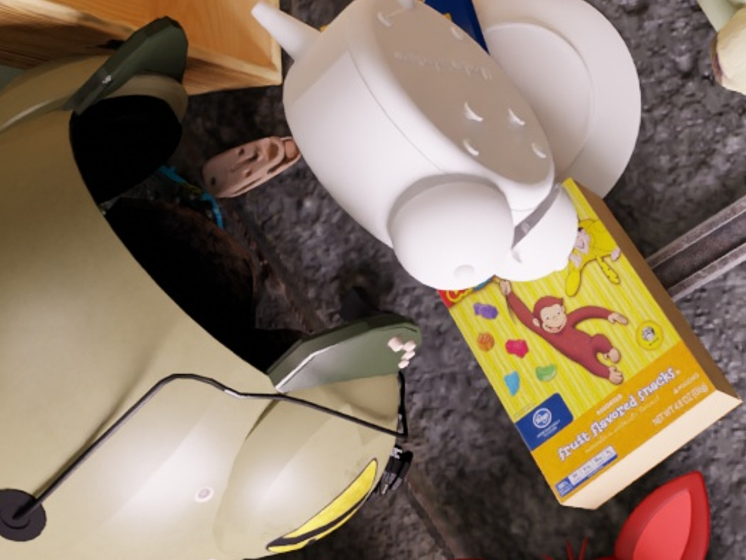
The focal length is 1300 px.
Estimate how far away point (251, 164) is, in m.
0.727
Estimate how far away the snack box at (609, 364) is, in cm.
62.7
